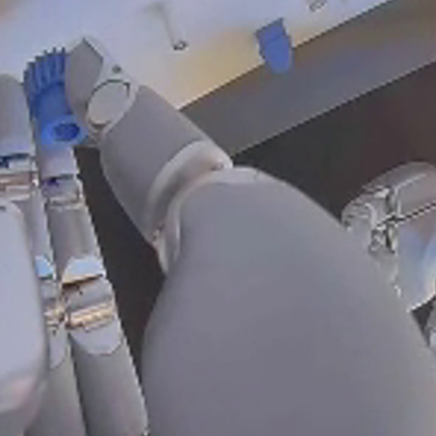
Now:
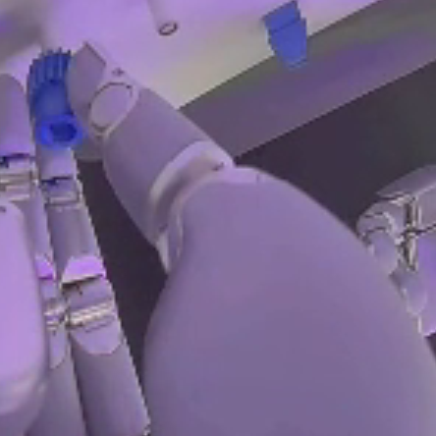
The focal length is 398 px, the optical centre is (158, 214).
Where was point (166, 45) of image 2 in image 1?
[177, 59]
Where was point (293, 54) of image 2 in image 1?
[280, 63]
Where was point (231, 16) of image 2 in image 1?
[227, 32]
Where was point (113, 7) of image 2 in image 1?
[135, 27]
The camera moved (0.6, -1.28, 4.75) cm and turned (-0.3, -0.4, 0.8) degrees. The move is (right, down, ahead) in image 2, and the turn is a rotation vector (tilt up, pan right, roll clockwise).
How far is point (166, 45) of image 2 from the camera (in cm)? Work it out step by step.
Match in image 1: (177, 59)
Lens distortion: too large to triangulate
Estimated depth ≈ 19.3 cm
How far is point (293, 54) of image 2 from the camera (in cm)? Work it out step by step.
Match in image 1: (280, 63)
Lens distortion: too large to triangulate
Estimated depth ≈ 19.3 cm
